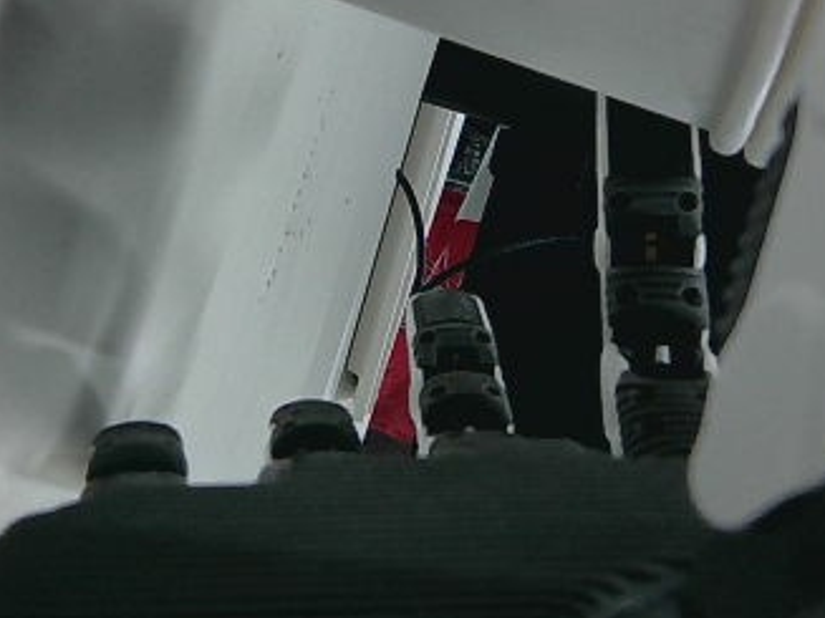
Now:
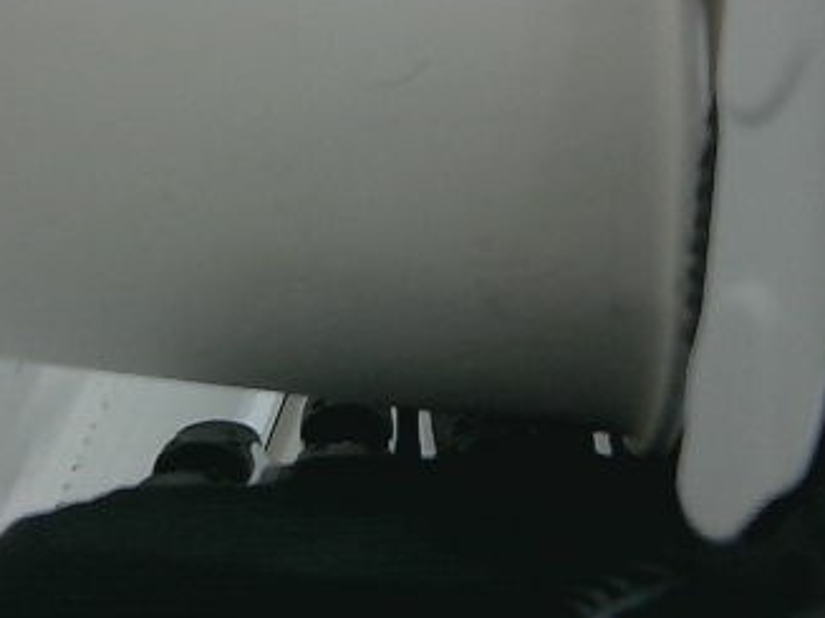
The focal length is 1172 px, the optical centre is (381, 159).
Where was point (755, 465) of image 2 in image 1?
on the gripper
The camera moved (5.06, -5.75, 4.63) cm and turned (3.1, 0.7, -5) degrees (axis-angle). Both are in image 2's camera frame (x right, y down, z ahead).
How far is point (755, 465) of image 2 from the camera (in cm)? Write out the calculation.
Match in image 1: it moves with the camera, so can't triangulate
Depth by eye ≈ 7.8 cm
